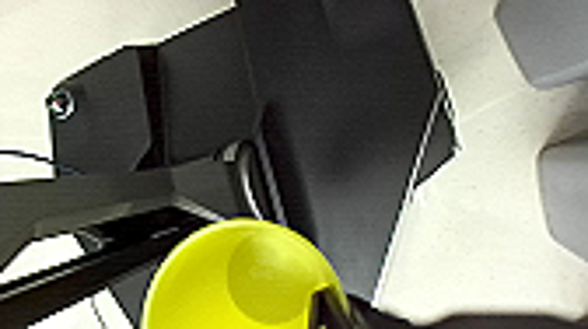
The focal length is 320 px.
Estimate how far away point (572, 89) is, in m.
0.60
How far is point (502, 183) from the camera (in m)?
0.64
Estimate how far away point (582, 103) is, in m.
0.59
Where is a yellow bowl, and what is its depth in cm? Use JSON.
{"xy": [239, 278], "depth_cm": 18.5}
